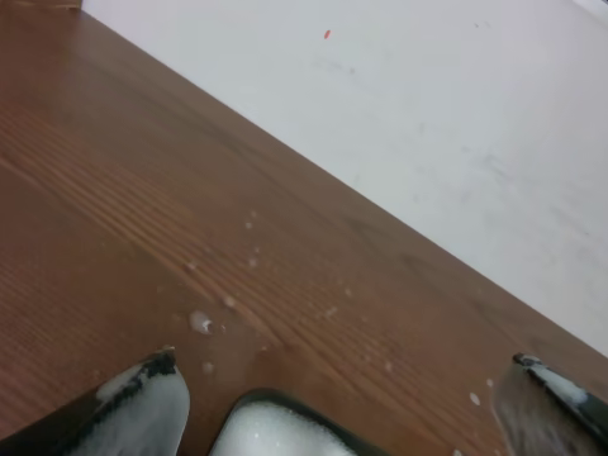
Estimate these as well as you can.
The z-distance from the camera to pixel [112, 150] is 402 millimetres.
Between pixel [52, 351] and pixel [276, 232], the distance is 232 millimetres.
Pixel [190, 190] appears at a camera distance of 413 millimetres.
From where the picture was taken, pixel [276, 232] is about 432 millimetres away.
Checking pixel [62, 240] against pixel [65, 322], the farther from the camera turns out to be pixel [62, 240].
Measured from the camera, pixel [52, 351] is 239 millimetres away.
Pixel [170, 289] appears at a camera distance of 310 millimetres.
distance from pixel [112, 150] to pixel [190, 190] is roughly 79 millimetres
